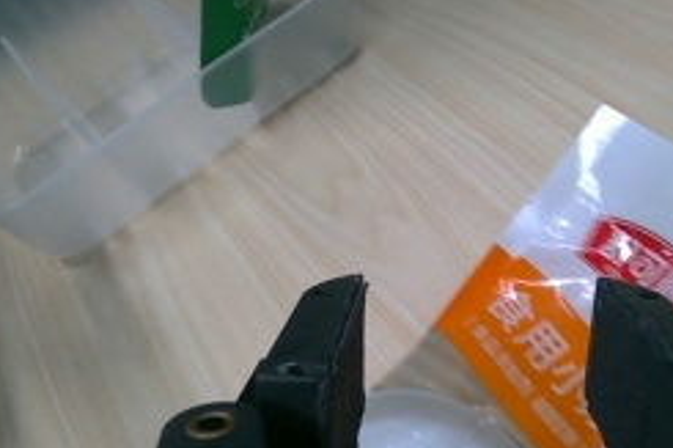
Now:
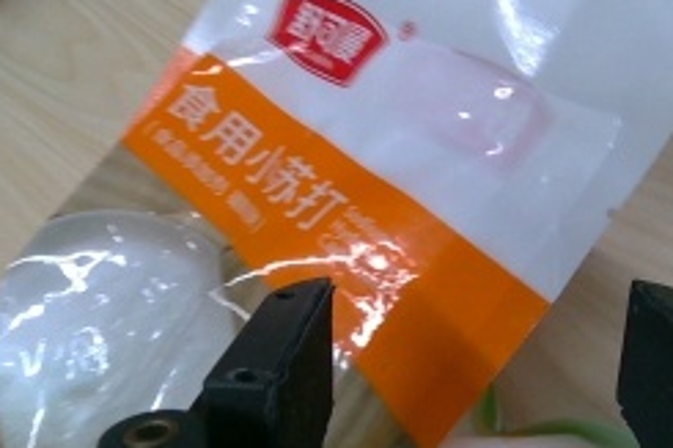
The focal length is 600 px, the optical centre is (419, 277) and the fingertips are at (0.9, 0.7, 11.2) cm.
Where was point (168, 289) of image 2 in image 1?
out of view
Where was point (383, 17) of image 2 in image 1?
out of view
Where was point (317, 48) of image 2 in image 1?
[630, 277]
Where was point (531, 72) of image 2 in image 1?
out of view
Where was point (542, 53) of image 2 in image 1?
out of view
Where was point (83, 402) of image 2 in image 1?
out of view
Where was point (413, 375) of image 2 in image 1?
out of view
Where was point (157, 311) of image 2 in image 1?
out of view
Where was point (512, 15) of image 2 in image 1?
out of view
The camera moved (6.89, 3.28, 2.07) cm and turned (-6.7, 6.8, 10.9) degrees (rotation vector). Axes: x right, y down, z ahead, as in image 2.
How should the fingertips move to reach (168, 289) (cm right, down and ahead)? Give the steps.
Match in image 1: out of view, so can't triangulate
Depth ~ 14.7 cm
Right of the camera = (x - centre x) * depth / focal length = (168 - 419) * 14.7 / 600 = -6.1 cm
Down from the camera = (y - centre y) * depth / focal length = (289 - 277) * 14.7 / 600 = 0.3 cm
From the fingertips = (right, down, depth) - fingertips = (-6.1, 0.3, 14.7) - (0.9, 0.7, 11.2) = (-7.0, -0.4, 3.5) cm
Between the fingers? no
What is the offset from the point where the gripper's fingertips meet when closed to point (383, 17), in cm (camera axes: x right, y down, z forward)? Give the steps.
Match in image 1: out of view, so can't triangulate
Depth ~ 15.5 cm
Right of the camera = (x - centre x) * depth / focal length = (383 - 419) * 15.5 / 600 = -0.9 cm
Down from the camera = (y - centre y) * depth / focal length = (17 - 277) * 15.5 / 600 = -6.7 cm
From the fingertips = (right, down, depth) - fingertips = (-0.9, -6.7, 15.5) - (0.9, 0.7, 11.2) = (-1.8, -7.4, 4.3) cm
Between the fingers? no
